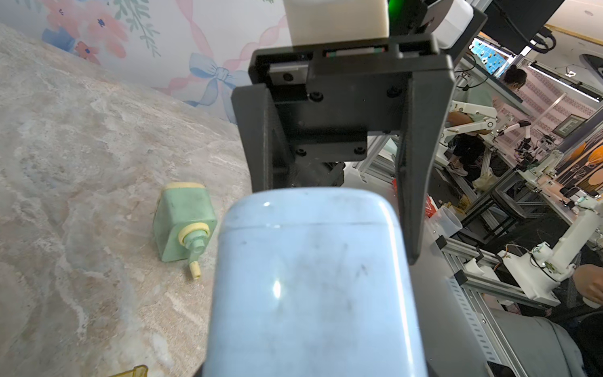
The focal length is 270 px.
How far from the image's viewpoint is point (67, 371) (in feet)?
0.82

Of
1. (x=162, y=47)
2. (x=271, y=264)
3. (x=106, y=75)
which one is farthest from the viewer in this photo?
(x=162, y=47)

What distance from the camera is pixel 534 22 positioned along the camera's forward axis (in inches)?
26.23

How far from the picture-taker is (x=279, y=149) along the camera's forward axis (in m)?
0.16

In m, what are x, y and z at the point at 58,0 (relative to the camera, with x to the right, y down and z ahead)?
(-0.461, -0.337, 0.552)

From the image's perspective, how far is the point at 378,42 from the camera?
0.14 m

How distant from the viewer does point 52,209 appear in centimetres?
34.0

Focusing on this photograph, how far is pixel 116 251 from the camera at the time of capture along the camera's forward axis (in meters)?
0.34

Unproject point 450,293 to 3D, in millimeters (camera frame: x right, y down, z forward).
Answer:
(355, 235, 622)

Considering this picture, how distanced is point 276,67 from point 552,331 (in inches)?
42.38

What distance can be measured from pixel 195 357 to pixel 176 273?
0.328 feet

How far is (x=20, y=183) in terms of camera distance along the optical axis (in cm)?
34.5

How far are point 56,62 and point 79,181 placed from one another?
0.28m

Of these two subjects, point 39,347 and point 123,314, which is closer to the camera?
point 39,347

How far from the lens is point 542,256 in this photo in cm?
77.7

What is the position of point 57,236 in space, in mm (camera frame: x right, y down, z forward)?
(-276, 51, 322)

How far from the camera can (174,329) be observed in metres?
0.31

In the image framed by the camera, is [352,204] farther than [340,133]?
No

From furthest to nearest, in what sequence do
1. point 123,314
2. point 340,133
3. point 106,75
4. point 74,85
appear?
point 106,75 → point 74,85 → point 123,314 → point 340,133

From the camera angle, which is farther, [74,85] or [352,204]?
[74,85]

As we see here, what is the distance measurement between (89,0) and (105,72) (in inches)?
4.99

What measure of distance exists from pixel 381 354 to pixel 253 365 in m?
0.03

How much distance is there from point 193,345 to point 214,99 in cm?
53.3
